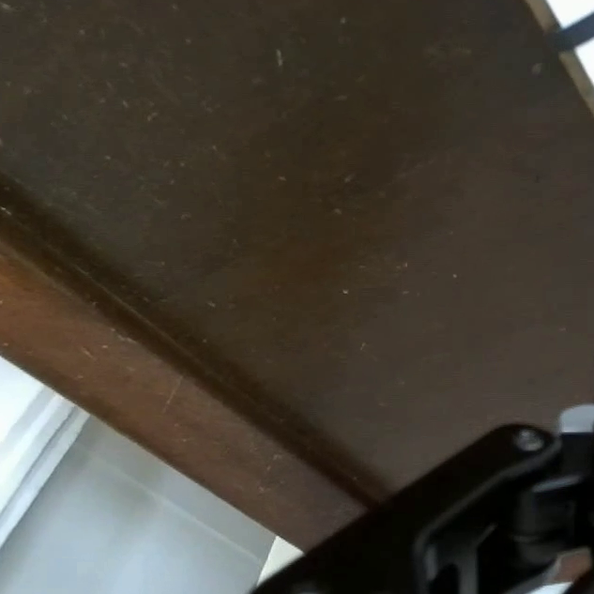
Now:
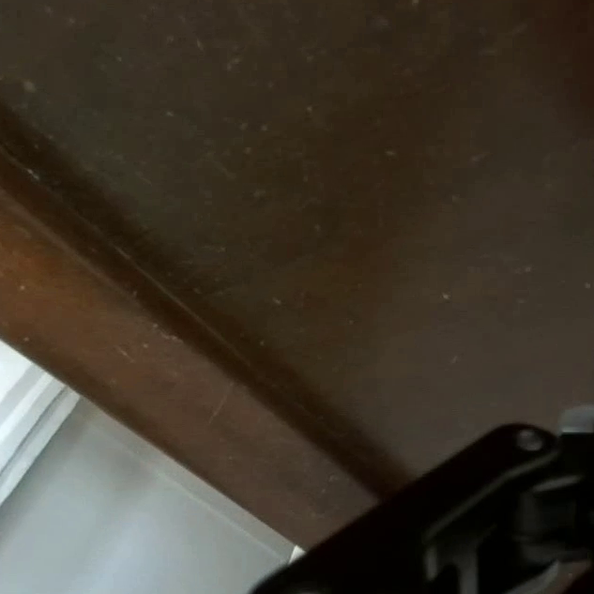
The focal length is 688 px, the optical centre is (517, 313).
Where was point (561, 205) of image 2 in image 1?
[421, 212]
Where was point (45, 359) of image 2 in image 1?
[22, 361]
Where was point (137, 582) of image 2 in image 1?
out of view
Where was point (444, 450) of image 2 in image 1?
[371, 428]
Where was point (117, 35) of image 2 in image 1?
[62, 99]
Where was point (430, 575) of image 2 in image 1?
on the gripper
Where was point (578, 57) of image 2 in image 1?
[408, 99]
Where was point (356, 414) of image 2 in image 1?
[292, 400]
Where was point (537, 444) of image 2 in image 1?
on the gripper
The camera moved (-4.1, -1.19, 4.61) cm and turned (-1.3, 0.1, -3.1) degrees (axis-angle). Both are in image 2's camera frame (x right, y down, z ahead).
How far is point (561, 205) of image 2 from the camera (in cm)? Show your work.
Match in image 1: (421, 212)
Lens distortion: small
With the camera's turn undone = (421, 212) rotated by (1.3, -0.1, 3.1) degrees = (425, 191)
Shift in x = 425 - 561 = -136 px
Pixels from centre = 425 - 517 = -92 px
Depth = (focal length * move right - pixels from centre * move ahead) / shift = (688 * (-4.1) - (-92) * 4.61) / (-136) = (-2820.8 - (-424.12)) / (-136) = -2396.68 / (-136) = 17.6 cm
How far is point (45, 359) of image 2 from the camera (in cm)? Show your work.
Match in image 1: (22, 361)
Lens distortion: small
With the camera's turn undone = (22, 361) rotated by (1.3, -0.1, 3.1) degrees = (19, 319)
Shift in y = 319 - 359 = -40 px
Pixels from centre = 319 - 313 = 6 px
Depth = (focal length * move down - pixels from centre * move ahead) / shift = (688 * (-1.19) - 6 * 4.61) / (-40) = (-818.72 - 27.66) / (-40) = -846.38 / (-40) = 21.2 cm
